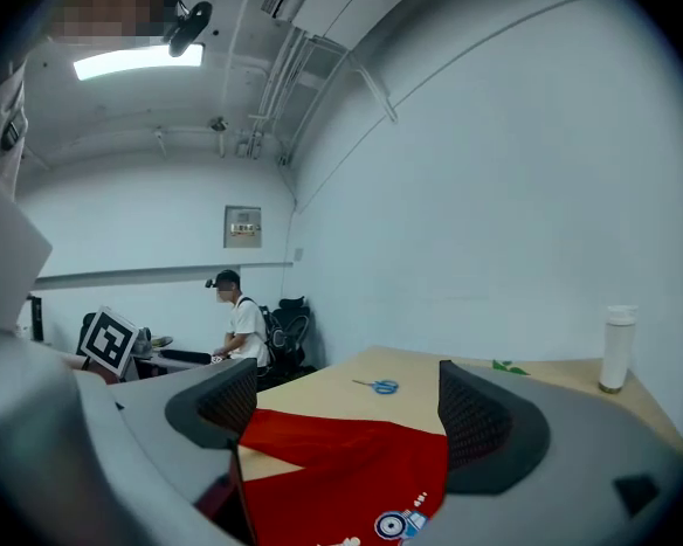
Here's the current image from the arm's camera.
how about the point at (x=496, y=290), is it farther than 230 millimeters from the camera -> yep
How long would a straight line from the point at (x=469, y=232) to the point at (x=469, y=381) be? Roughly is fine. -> 742 millimeters
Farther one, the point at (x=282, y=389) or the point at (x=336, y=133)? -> the point at (x=336, y=133)
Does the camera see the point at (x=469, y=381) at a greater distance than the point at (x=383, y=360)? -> nope
